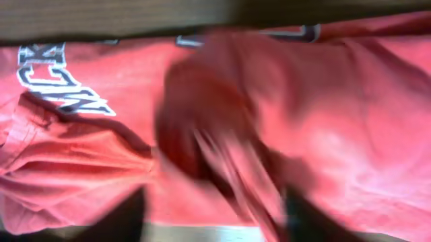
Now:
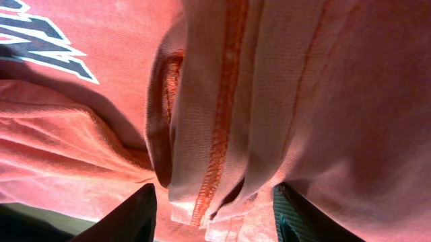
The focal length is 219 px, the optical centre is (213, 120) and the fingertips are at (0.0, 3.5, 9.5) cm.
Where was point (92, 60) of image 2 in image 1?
[112, 103]
